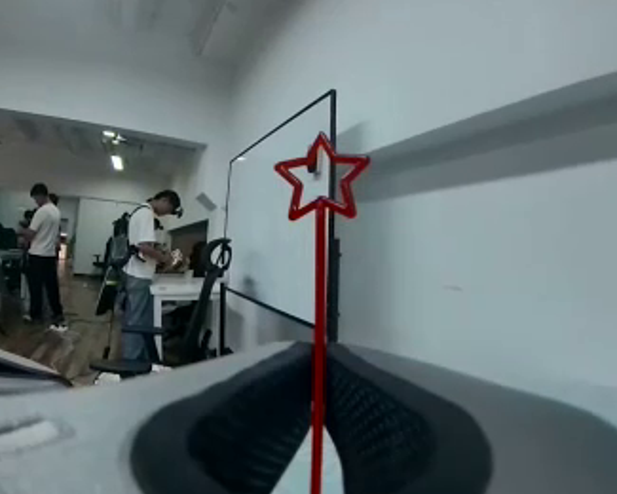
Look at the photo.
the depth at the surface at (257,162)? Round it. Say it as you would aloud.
One hundred sixty-three centimetres.

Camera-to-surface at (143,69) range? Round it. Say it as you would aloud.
Two hundred forty-three centimetres.

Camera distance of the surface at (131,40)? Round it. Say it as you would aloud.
Two hundred thirty-two centimetres.

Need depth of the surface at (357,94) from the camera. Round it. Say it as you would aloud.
One hundred thirteen centimetres.

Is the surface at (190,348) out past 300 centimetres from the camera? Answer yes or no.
No.

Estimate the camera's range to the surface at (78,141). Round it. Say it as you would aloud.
Three hundred ninety-five centimetres.

